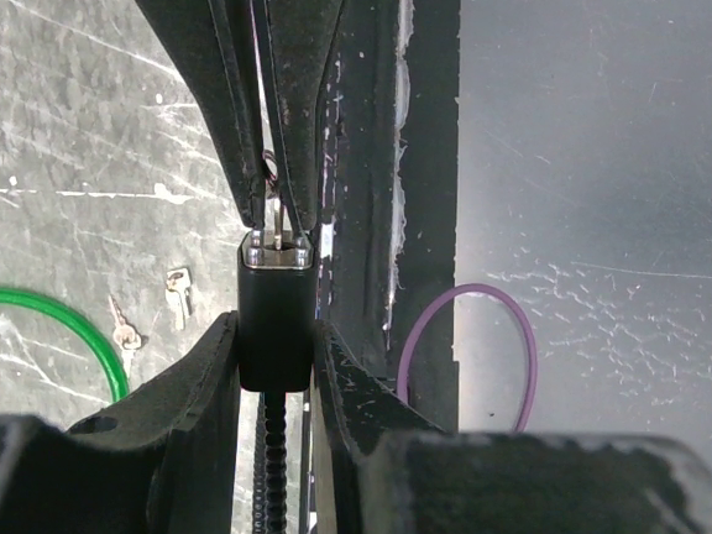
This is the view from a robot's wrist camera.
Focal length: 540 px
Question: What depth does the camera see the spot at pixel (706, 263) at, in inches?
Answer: The depth is 20.2in.

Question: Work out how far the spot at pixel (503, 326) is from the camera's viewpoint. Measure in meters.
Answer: Maybe 0.482m.

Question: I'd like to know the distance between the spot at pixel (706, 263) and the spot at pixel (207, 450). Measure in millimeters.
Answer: About 558mm, straight-line.

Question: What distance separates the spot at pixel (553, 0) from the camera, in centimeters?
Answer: Looks like 49.2cm.

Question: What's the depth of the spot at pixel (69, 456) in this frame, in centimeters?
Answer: Approximately 3.7cm.

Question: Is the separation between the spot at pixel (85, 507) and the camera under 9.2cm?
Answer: yep

